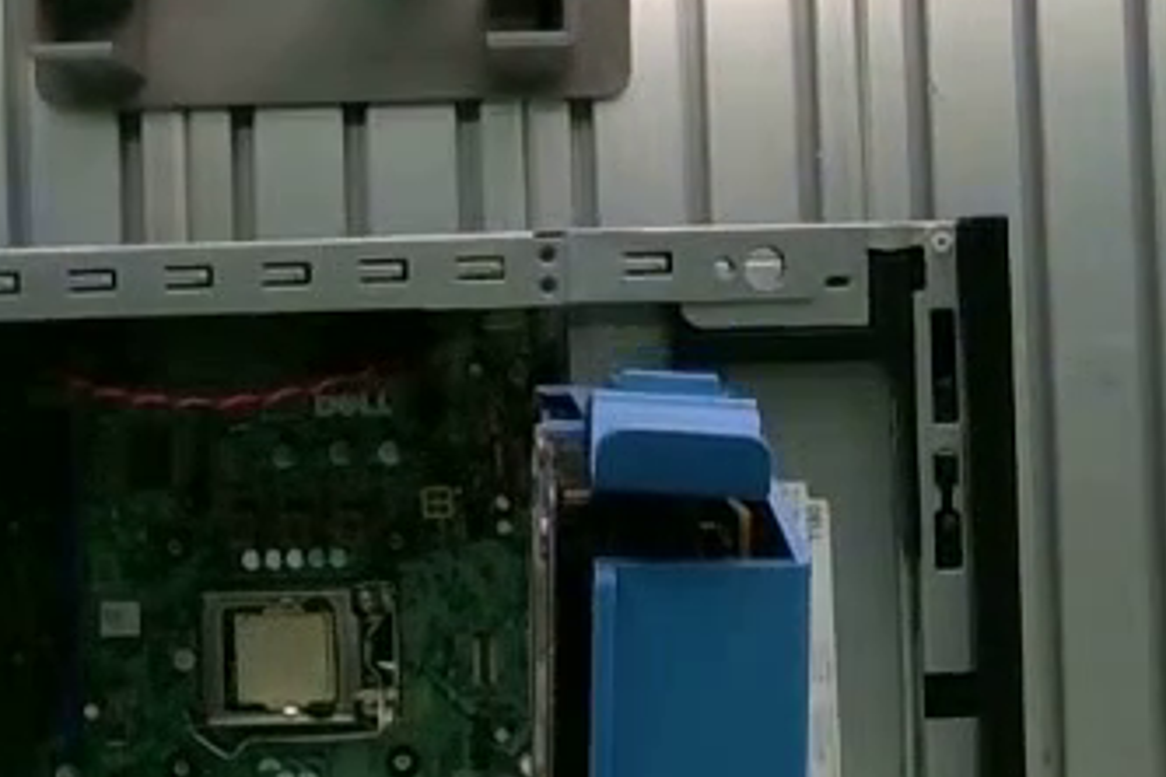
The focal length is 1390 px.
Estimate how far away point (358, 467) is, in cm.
46.5
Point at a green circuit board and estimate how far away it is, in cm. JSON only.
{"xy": [183, 586], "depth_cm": 46.4}
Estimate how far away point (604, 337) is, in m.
0.328
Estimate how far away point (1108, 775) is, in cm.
48.7
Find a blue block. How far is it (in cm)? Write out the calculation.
Pixel: (695, 638)
Opposite edges: (593, 682), (807, 682)
Apparent span = 807 - 593 = 214 px
Physical span ≈ 2.0 cm
Depth = focal length · physical span / apparent span = 1390 · 2.0 / 214 = 13.0 cm
